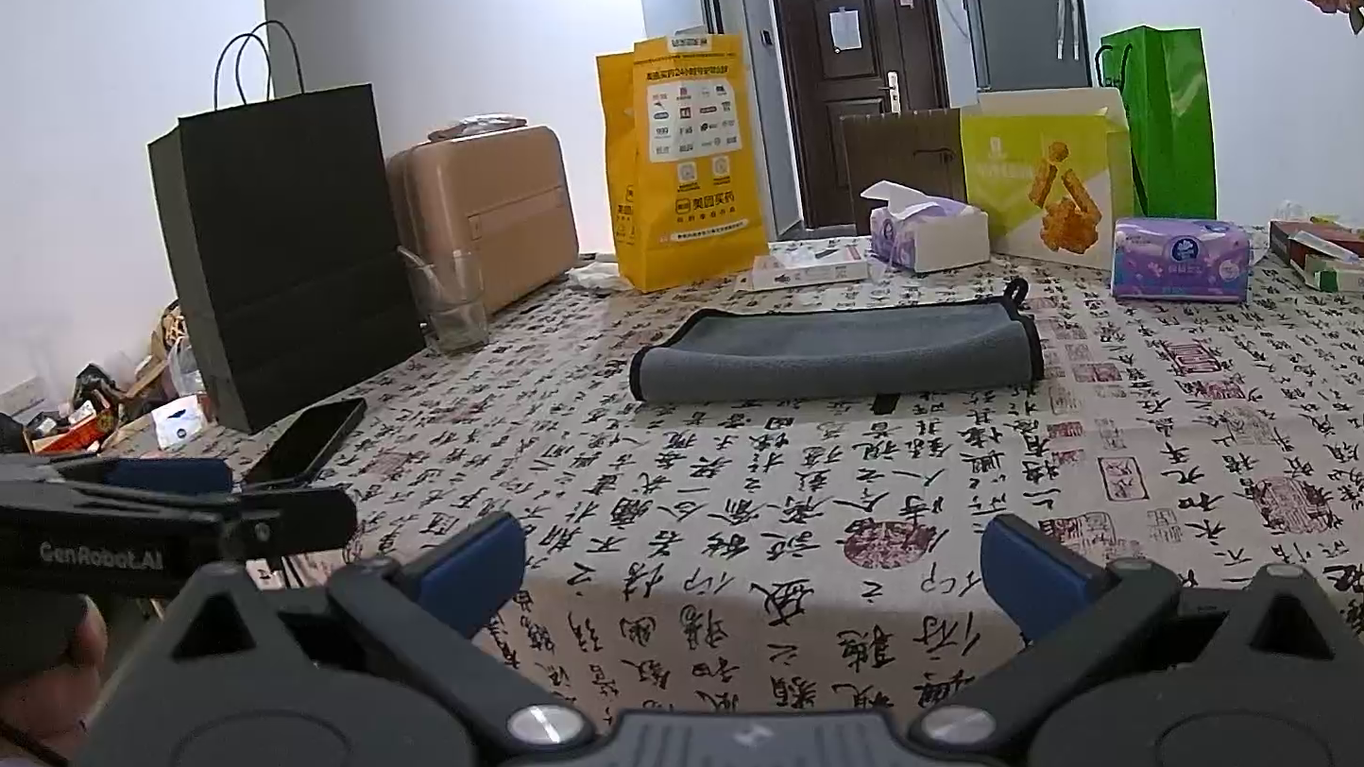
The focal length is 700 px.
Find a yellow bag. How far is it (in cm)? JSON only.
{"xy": [688, 220], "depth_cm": 84.9}
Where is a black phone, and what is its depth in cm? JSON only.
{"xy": [320, 429], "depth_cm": 53.6}
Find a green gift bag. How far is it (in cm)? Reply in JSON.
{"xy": [1155, 71], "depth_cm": 65.5}
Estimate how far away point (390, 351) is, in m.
0.73
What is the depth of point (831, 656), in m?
0.29
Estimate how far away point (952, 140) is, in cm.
145.0
